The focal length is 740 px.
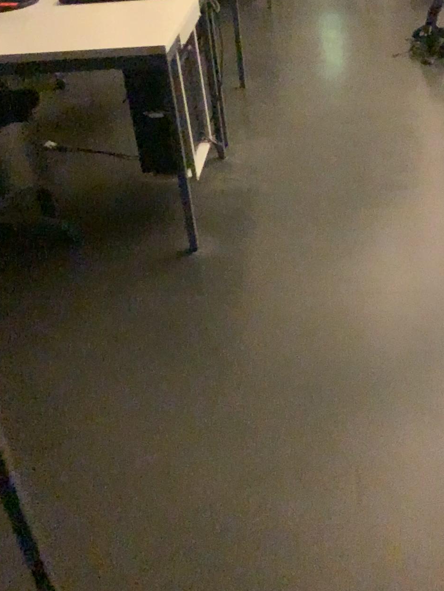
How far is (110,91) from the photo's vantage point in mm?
4091

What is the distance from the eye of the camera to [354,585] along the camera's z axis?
59.5 inches

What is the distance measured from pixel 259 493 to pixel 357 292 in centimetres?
82

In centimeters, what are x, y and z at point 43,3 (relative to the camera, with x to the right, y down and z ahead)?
(-69, -113, 285)

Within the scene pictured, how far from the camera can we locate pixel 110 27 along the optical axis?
248 centimetres

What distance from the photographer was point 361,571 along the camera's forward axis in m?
1.53

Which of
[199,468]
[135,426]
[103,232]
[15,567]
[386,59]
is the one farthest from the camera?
[386,59]

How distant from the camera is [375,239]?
8.39 ft

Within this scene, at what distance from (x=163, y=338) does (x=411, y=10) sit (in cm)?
358

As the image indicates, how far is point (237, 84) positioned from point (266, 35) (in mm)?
910

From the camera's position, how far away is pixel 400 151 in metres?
3.10

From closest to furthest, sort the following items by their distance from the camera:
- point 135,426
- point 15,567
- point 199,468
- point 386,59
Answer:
1. point 15,567
2. point 199,468
3. point 135,426
4. point 386,59

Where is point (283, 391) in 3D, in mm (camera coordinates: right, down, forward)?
(165, 256, 1997)

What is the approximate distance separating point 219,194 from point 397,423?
1.42 metres

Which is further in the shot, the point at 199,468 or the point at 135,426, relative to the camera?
the point at 135,426

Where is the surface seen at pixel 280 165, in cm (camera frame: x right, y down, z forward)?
(25, -55, 312)

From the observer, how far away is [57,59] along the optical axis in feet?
7.60

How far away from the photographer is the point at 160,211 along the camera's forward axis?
9.64ft

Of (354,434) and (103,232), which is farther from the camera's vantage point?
(103,232)

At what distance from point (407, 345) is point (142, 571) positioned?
3.12 ft

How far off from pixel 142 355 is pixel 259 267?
55cm

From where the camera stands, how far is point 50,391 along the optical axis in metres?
2.10
